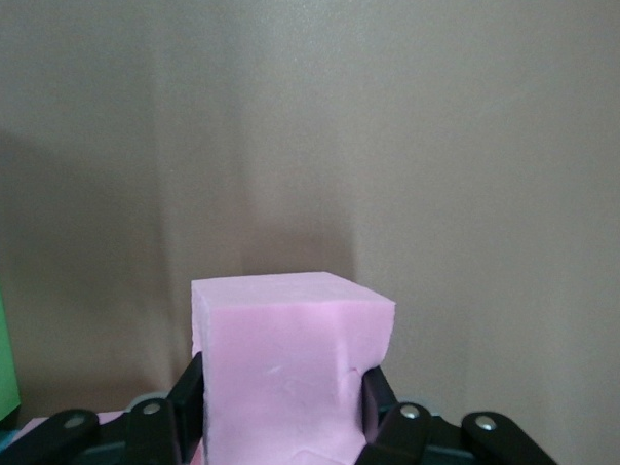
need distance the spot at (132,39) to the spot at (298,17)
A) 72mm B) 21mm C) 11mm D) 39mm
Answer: A) 72mm
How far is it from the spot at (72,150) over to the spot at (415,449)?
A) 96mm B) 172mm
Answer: B) 172mm
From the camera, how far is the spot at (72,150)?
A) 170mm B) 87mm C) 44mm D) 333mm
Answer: A) 170mm
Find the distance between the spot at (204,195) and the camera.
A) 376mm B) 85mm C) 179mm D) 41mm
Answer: C) 179mm
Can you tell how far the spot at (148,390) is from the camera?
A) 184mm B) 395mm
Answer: A) 184mm
